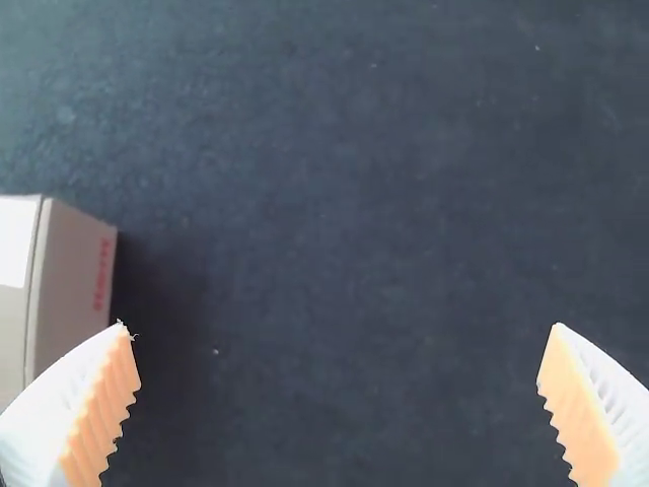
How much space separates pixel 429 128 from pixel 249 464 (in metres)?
0.234

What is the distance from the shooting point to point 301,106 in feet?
1.135

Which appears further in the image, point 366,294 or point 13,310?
point 366,294

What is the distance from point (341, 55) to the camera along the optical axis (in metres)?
0.351

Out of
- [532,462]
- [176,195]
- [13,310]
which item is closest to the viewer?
[13,310]

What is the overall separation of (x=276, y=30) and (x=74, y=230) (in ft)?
0.632

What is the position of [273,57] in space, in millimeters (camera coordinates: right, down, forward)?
(-40, -133, 354)

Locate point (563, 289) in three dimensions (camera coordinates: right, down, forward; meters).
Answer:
(0.142, 0.021, 0.316)

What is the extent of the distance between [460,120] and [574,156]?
8.0 cm

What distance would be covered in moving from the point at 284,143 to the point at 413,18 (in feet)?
0.422

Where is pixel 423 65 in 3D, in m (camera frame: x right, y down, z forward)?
(0.060, -0.126, 0.347)

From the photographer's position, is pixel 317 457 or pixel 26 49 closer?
pixel 317 457

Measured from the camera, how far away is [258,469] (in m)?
0.310

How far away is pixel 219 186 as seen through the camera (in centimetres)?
34.0

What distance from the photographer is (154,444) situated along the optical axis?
0.315 m

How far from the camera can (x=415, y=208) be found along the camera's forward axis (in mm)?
330

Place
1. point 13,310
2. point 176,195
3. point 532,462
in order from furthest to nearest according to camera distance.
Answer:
point 176,195
point 532,462
point 13,310

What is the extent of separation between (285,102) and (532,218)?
6.78 inches

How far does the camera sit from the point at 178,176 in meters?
0.343

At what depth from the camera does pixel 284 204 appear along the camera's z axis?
1.100ft

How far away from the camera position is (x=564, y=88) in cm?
33.9

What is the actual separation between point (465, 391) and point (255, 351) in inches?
4.95

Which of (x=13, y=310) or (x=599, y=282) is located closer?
(x=13, y=310)
